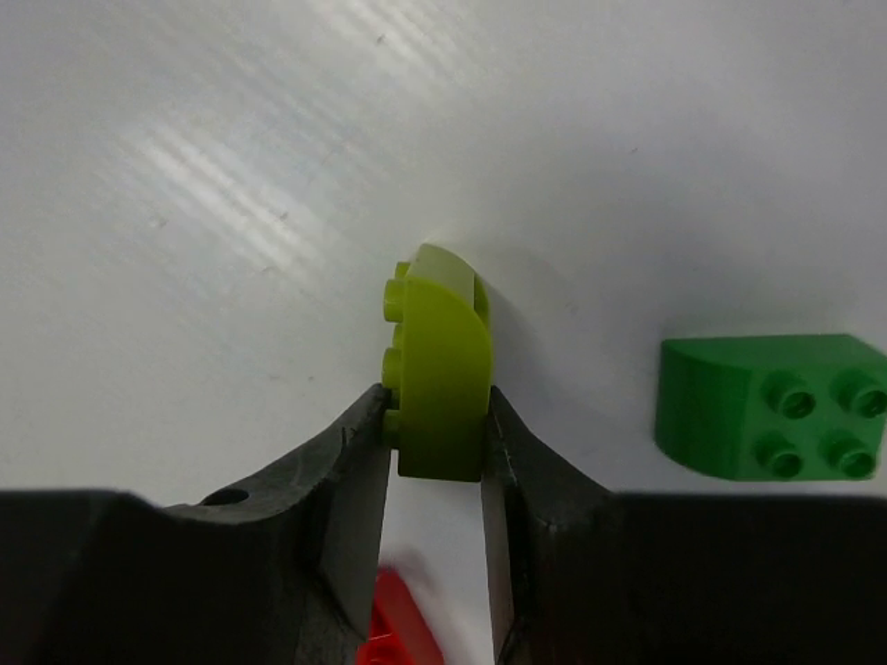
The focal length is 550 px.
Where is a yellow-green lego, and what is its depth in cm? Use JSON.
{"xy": [438, 359], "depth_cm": 11.5}
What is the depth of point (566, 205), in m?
0.13
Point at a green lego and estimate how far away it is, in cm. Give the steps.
Pixel: (790, 408)
Endpoints: (771, 337), (771, 480)
Size in the image = 480 - 337 = 143 px
Actual size ≈ 3.5 cm
Depth = focal length * actual size / size in the image = 550 * 3.5 / 143 = 13.5 cm
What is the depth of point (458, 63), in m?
0.12
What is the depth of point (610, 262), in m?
0.13
